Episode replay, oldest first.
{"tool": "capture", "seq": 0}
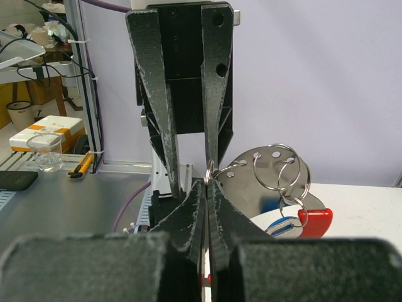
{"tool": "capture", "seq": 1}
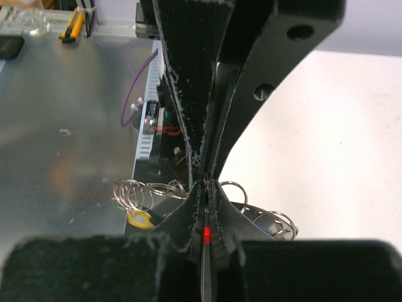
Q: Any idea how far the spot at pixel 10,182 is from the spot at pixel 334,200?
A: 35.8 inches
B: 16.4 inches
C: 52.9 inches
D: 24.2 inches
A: D
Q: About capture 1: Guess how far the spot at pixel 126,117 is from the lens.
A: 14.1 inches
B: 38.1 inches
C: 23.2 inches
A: C
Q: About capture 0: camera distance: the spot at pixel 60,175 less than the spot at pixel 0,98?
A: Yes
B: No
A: A
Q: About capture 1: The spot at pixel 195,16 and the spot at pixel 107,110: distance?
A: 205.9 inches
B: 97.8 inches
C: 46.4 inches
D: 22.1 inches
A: D
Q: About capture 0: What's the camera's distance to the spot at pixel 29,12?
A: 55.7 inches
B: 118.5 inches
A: B
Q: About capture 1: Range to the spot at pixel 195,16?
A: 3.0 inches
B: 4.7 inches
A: A
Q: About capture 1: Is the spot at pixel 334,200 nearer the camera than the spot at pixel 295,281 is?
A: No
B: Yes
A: A
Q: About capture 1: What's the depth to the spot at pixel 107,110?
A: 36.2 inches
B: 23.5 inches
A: B
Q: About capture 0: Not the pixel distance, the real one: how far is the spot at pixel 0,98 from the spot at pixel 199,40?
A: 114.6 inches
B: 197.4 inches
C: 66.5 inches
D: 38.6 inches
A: A
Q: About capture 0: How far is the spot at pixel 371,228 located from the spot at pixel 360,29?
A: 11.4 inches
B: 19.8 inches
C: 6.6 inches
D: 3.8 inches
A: B
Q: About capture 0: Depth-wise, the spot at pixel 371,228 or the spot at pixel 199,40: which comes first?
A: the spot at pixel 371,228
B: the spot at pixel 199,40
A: B
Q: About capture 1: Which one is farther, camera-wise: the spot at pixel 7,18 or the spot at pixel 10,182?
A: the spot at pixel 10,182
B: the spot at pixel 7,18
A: B
